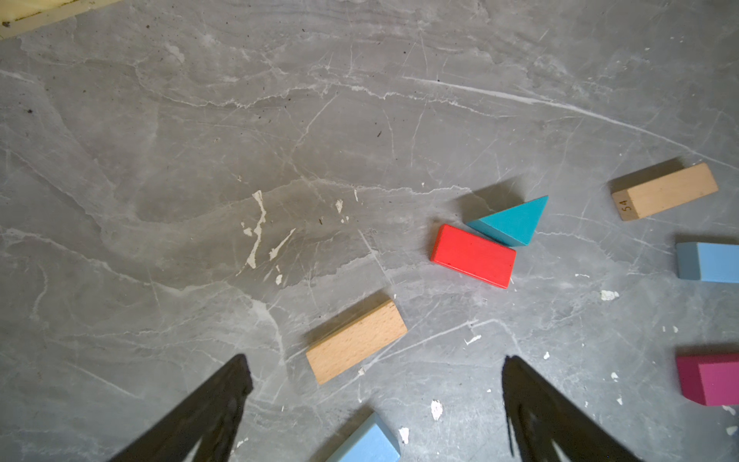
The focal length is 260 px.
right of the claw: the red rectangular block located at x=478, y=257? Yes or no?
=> Yes.
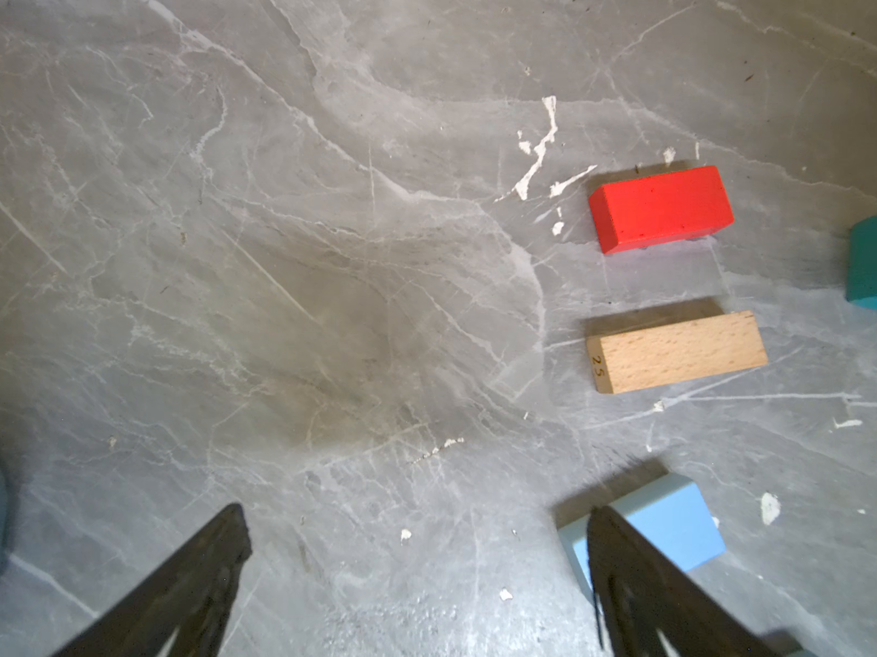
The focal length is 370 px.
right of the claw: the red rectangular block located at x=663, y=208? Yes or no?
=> Yes.
